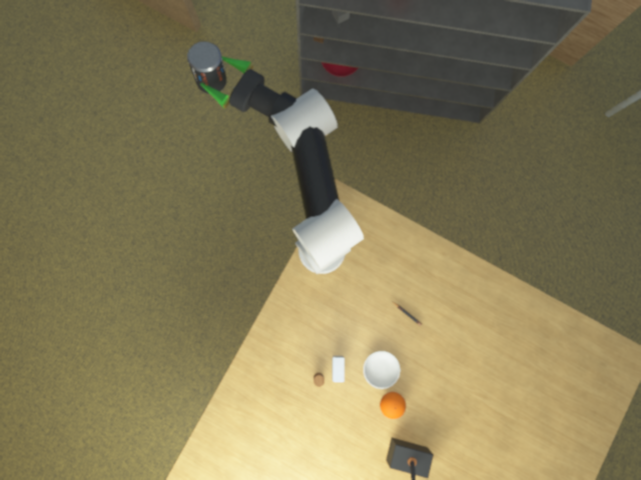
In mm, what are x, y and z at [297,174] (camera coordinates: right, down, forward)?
(-49, -143, 1083)

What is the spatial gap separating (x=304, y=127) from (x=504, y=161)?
4.958ft

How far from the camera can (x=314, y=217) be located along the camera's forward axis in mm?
1034

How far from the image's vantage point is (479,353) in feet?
4.752

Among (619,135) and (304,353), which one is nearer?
(304,353)

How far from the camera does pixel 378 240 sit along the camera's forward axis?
1480mm

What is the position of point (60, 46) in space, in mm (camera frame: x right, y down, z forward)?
(-1210, -902, 2312)

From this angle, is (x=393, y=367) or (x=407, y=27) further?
(x=407, y=27)

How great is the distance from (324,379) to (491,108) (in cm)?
143.9

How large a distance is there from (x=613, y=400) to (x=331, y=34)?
1.485 meters

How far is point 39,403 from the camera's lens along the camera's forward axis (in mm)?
2124

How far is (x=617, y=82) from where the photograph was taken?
235.8 centimetres

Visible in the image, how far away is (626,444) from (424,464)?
1.369 metres

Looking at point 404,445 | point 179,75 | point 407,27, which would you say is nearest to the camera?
point 404,445

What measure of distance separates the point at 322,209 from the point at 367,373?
1.984ft

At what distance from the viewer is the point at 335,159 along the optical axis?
2.281 meters

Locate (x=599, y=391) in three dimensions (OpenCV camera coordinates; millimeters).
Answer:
(811, 441, 1444)

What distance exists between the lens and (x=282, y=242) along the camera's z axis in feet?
7.317

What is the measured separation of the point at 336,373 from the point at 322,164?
624 mm

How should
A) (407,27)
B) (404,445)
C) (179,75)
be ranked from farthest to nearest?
(179,75), (407,27), (404,445)

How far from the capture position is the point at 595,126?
7.644 ft

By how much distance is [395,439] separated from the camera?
1.396 meters

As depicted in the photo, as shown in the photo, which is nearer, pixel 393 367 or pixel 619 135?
pixel 393 367
